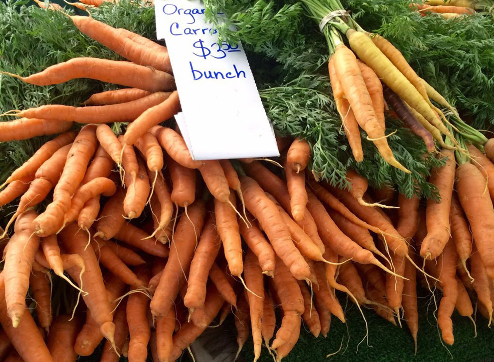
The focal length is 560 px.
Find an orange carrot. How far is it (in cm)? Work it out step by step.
Pixel: (96, 111)
Edges: (15, 114), (169, 96)
Apparent size = √((169 − 15)² + (114 − 96)²) = 155 px
Physical size ≈ 16.4 cm
Depth = focal length × physical size ÷ apparent size = 560 × 16.4 ÷ 155 = 59.3 cm
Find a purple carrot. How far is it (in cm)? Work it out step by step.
Pixel: (408, 117)
Edges: (382, 86), (434, 149)
Apparent size = √((434 − 382)² + (149 − 86)²) = 82 px
Physical size ≈ 8.8 cm
Depth = focal length × physical size ÷ apparent size = 560 × 8.8 ÷ 82 = 60.1 cm
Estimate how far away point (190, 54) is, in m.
0.60
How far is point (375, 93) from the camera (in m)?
0.58
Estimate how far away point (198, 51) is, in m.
0.61
